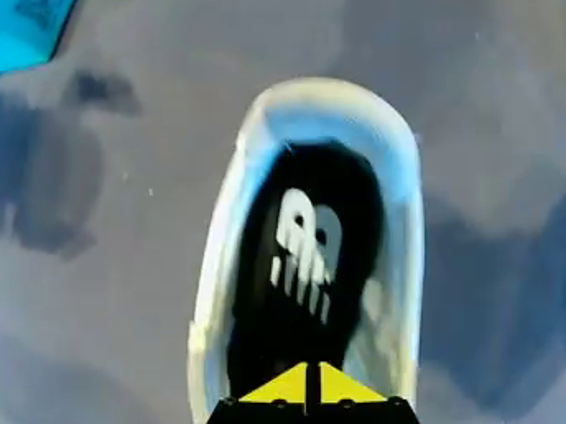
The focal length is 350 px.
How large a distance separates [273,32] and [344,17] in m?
0.045

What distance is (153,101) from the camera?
202 millimetres

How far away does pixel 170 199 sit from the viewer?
20.1cm

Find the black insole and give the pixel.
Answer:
(300, 247)

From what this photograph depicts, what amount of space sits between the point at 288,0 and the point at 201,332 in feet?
0.650

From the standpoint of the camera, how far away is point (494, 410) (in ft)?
0.601

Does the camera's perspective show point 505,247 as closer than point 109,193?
Yes

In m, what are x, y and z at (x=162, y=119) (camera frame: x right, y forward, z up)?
(-0.075, 0.201, 0.058)

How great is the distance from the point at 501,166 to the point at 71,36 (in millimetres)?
321

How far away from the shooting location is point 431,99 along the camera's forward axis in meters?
0.187

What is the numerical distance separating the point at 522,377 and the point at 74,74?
39.0cm

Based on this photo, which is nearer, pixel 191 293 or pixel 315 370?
pixel 315 370

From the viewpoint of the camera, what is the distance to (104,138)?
20.5cm

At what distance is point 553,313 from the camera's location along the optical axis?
179mm

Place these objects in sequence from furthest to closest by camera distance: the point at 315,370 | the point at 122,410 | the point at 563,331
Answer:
the point at 122,410, the point at 563,331, the point at 315,370

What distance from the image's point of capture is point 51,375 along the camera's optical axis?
0.701 feet

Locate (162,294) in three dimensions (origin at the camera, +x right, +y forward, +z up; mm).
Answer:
(-76, 202, -50)

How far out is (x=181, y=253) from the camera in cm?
20.1
